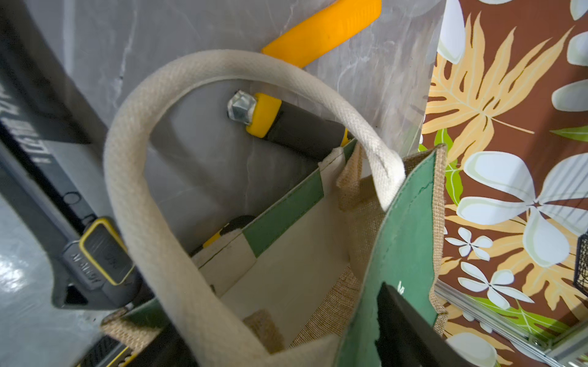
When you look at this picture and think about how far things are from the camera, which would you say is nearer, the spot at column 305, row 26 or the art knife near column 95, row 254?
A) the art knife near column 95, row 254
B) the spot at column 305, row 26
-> A
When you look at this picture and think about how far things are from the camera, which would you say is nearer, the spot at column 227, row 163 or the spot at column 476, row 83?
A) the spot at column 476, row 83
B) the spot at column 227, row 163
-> B
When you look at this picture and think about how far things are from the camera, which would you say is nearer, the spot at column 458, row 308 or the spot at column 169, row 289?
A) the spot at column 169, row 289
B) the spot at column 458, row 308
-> A
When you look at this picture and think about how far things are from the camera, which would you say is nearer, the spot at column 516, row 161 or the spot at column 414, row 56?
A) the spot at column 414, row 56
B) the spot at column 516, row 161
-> A
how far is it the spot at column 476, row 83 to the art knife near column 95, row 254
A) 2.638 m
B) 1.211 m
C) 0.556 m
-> C
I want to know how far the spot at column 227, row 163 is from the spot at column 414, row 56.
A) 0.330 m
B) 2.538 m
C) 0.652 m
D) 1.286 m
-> A
